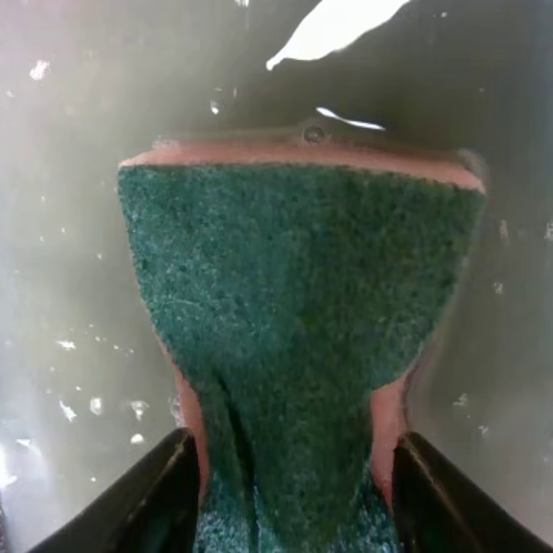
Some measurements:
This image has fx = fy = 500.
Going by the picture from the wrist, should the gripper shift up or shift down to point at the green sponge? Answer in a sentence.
In this camera frame, the fingers aim at the green sponge once they move up.
